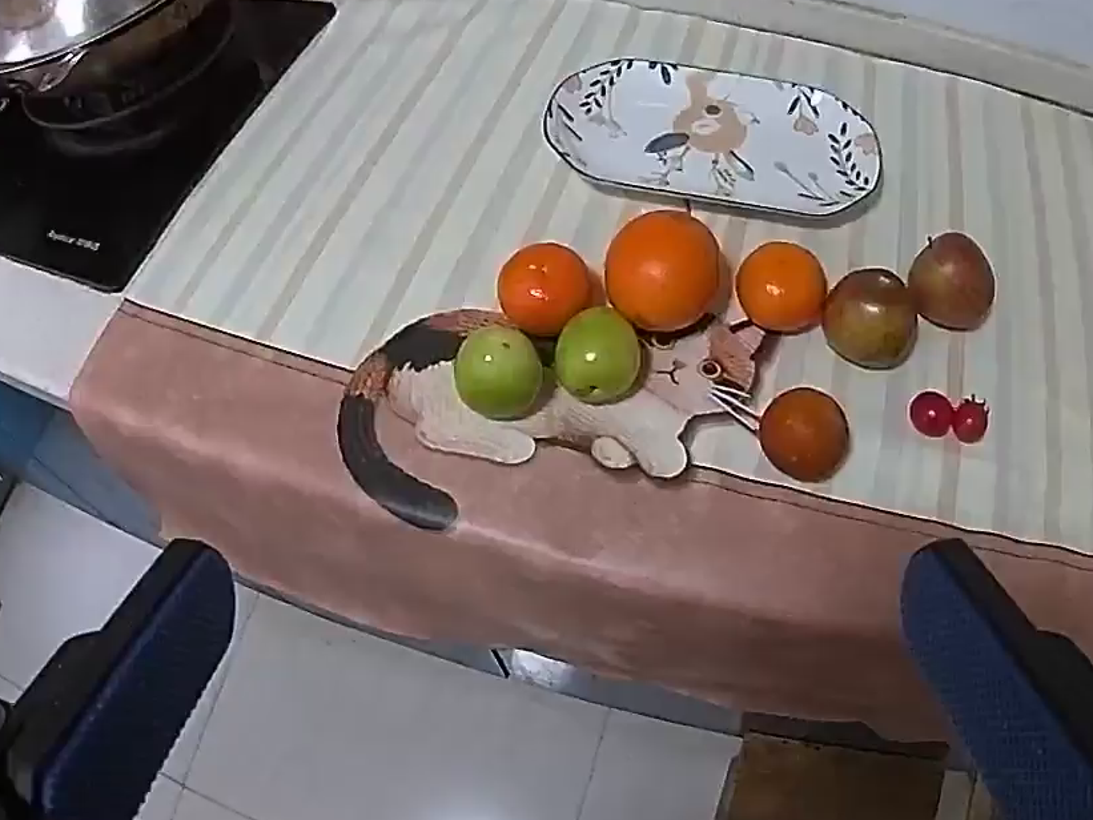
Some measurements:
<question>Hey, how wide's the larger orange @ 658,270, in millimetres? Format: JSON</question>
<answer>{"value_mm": 77}</answer>
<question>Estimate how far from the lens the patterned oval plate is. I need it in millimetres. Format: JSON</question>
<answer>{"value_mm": 684}</answer>
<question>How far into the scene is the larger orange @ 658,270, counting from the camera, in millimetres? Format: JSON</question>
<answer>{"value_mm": 526}</answer>
